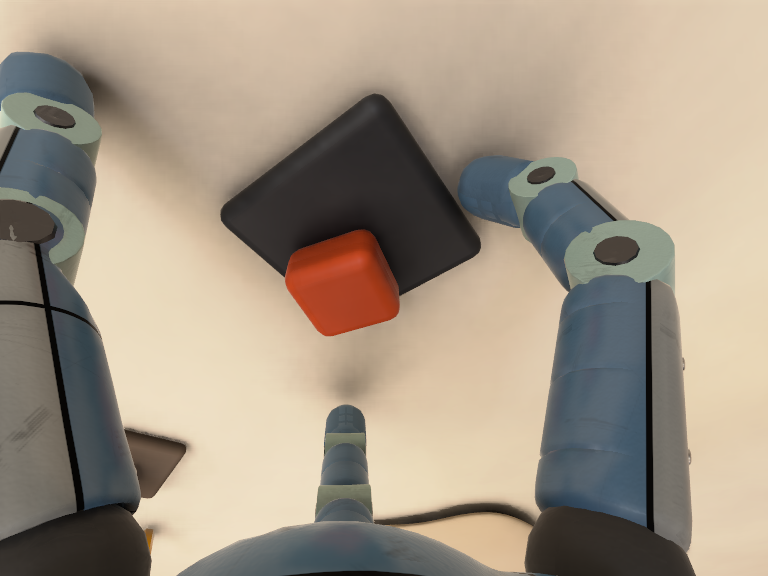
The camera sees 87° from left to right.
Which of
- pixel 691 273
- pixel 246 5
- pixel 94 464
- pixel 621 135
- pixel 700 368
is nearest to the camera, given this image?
pixel 94 464

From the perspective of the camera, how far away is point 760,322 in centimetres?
18.2

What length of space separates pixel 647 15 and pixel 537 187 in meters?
0.053

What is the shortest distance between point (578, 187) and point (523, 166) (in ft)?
0.059

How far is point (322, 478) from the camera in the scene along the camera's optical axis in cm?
14.7

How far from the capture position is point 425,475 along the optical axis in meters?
0.274

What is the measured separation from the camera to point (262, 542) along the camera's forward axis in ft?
0.105

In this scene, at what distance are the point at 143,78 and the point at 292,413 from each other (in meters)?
0.164

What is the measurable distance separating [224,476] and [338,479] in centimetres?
16.1

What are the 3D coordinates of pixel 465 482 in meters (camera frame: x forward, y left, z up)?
(0.284, -0.057, -0.135)

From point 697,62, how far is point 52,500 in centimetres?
16.0

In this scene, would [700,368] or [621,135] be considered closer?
[621,135]

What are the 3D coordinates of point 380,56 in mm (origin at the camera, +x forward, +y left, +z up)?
(106, 1, 60)

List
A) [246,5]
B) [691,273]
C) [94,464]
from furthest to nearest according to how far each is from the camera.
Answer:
[691,273], [246,5], [94,464]

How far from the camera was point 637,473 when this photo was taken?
5.0 cm

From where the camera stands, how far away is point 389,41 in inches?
4.07

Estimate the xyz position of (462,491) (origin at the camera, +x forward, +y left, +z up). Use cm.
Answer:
(29.4, -5.6, -14.6)

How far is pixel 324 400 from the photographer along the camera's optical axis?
0.688ft

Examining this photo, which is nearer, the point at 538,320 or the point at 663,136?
the point at 663,136

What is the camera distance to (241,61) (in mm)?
105

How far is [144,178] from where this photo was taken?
125 mm

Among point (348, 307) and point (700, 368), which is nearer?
point (348, 307)

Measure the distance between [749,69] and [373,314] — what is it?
125 millimetres
